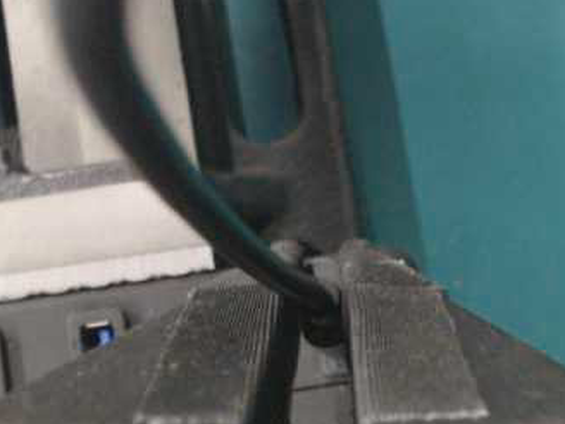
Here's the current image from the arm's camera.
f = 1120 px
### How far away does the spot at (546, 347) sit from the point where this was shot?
roughly 24.7 cm

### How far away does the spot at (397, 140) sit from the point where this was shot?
roughly 25.4 cm

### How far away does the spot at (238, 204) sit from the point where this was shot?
roughly 23.4 cm

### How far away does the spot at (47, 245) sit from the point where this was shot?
roughly 19.4 cm

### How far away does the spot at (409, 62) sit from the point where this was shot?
roughly 25.7 cm

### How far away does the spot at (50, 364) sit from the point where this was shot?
roughly 19.0 cm

